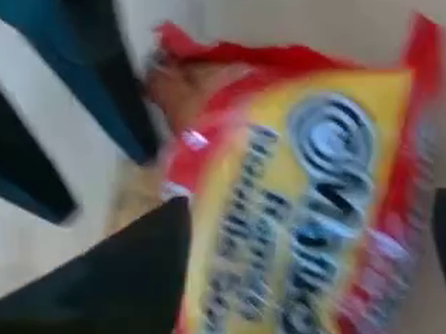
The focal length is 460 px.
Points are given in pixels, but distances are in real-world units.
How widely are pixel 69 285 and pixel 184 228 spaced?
3.4 centimetres

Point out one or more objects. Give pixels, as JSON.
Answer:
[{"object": "packet", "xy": [307, 242]}]

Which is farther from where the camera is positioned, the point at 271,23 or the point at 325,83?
the point at 271,23

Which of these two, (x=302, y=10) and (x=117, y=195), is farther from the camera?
(x=117, y=195)

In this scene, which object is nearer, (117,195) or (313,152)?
(313,152)

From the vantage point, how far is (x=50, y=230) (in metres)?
0.23

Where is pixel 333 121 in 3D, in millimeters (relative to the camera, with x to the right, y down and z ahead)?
(26, -10, 104)

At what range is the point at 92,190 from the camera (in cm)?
21.2

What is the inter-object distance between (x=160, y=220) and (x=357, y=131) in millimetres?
47

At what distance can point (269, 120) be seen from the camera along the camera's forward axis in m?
0.11

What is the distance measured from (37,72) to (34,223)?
7.6 cm

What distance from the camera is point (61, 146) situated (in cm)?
22.7

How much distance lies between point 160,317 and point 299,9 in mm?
111

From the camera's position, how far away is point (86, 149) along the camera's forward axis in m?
0.22

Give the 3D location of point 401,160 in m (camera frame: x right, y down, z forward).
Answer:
(0.040, -0.002, 0.098)

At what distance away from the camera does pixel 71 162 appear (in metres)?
0.22

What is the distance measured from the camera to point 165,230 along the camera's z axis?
0.09 m

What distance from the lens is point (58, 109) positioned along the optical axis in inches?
8.99
